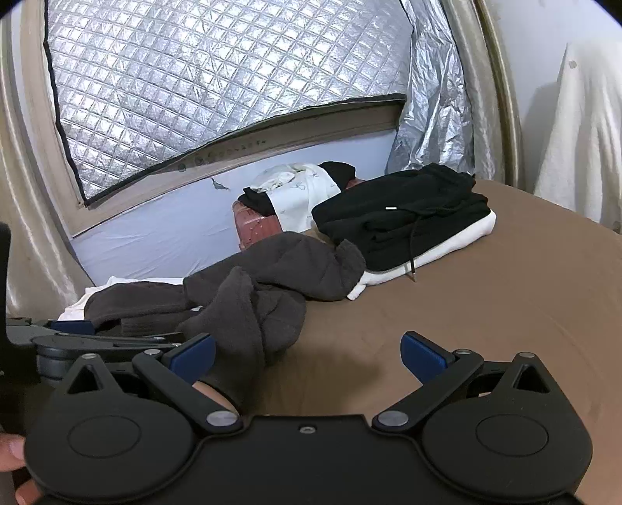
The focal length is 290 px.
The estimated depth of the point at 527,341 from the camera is 28.7 cm.
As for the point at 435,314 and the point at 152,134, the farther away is the point at 152,134.
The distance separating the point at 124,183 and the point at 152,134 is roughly 19.8 cm.
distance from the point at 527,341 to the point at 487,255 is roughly 22.1 cm
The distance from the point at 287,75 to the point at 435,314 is 86.3 cm.
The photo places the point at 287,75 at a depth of 79.5 cm.
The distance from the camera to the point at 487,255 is 46.3 cm.
